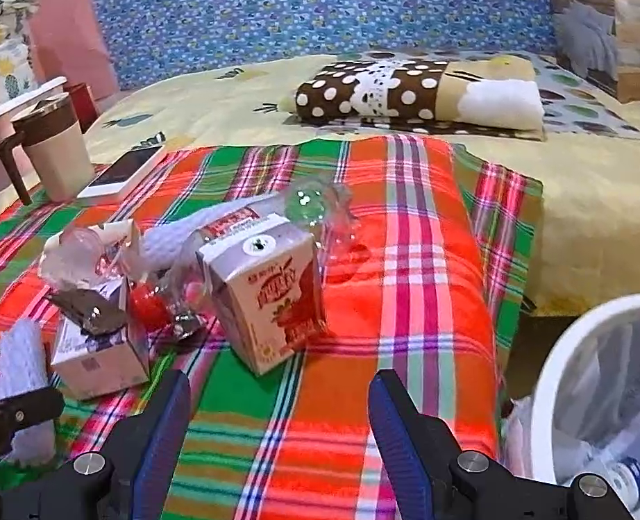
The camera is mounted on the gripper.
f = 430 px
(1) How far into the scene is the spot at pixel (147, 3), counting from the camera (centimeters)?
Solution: About 126.3 centimeters.
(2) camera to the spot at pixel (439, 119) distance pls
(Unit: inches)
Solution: About 28.3 inches.
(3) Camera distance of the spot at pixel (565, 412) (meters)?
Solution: About 0.249 meters.
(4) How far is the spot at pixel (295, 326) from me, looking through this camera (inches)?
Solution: About 9.1 inches.
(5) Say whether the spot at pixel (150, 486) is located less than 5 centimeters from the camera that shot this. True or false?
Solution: False.
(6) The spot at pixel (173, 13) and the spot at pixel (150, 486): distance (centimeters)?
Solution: About 160.2 centimeters.
